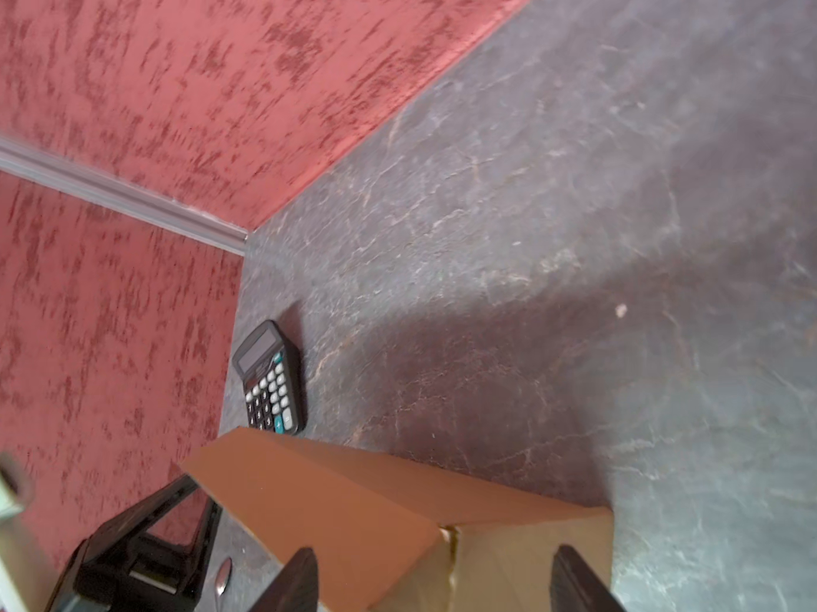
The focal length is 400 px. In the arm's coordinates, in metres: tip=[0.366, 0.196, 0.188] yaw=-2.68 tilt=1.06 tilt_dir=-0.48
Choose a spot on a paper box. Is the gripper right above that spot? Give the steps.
Paper box: at (433, 545)
Where the gripper would land: (662, 519)
Offset right in the picture ~ -0.025 m
Offset up in the picture ~ 0.000 m
Picture right, in the arm's axes = (cos(yaw), sin(yaw)) = (cos(-2.68), sin(-2.68)) = (-0.895, -0.445)
Picture up, in the arm's axes = (-sin(yaw), cos(yaw)) = (0.445, -0.895)
Move = offset right * picture right + offset up * picture up = -0.025 * (-0.895, -0.445) + 0.000 * (0.445, -0.895) = (0.022, 0.011) m
New position = tip + move = (0.366, 0.196) + (0.022, 0.011) = (0.388, 0.207) m
Length of the move = sqrt(0.022**2 + 0.011**2) = 0.025 m
Lined up (within 0.02 m)? 0.025 >= 0.02, so no
